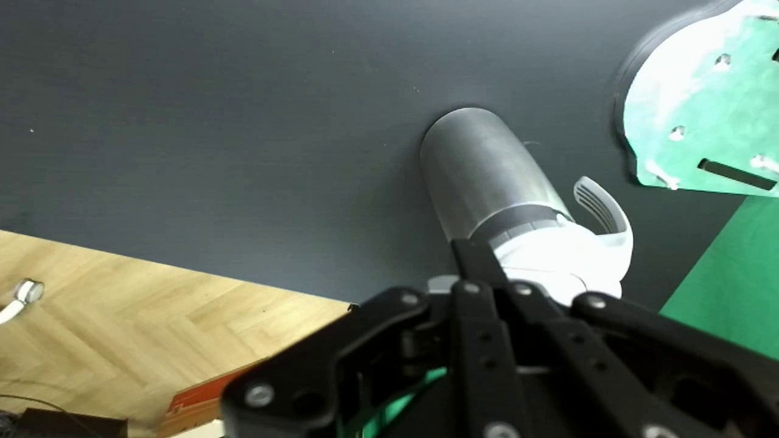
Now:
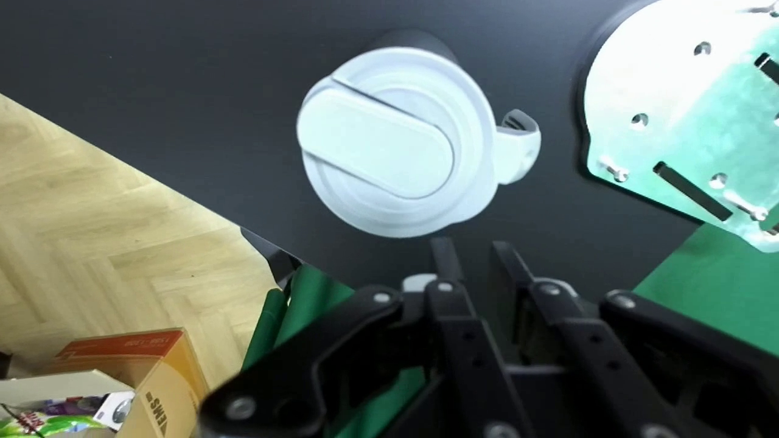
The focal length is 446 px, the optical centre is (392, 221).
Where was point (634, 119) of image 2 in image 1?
[672, 132]
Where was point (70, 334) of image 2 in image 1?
[171, 389]
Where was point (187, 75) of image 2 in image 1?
[275, 200]
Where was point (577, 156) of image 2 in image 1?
[626, 171]
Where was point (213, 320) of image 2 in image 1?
hidden
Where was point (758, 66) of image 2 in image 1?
[775, 60]
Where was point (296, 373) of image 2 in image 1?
on the gripper
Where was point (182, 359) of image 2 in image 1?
hidden
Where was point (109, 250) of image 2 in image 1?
[184, 309]
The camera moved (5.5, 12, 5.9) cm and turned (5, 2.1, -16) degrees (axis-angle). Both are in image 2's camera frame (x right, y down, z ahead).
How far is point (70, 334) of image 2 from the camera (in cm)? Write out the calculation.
Same point in image 1: (171, 389)
Lens distortion: small
Corrected for the turn = (171, 389) rotated by (-5, -2.1, 16) degrees = (97, 364)
Disparity in y = 364 - 334 = 30 px
Pixels from centre = 364 - 221 = 143 px
Depth = (focal length * move down - pixels from centre * move ahead) / disparity = (446 * 12 - 143 * 5.9) / 30 = (5352 - 843.7) / 30 = 4508.3 / 30 = 150.3 cm
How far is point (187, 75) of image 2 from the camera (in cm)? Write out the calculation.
Same point in image 1: (275, 200)
Lens distortion: small
Corrected for the turn = (275, 200) rotated by (-5, -2.1, 16) degrees = (263, 204)
Disparity in y = 204 - 75 = 129 px
Pixels from centre = 204 - 221 = -17 px
Depth = (focal length * move down - pixels from centre * move ahead) / disparity = (446 * 12 - (-17) * 5.9) / 129 = (5352 - (-100.3)) / 129 = 5452.3 / 129 = 42.3 cm
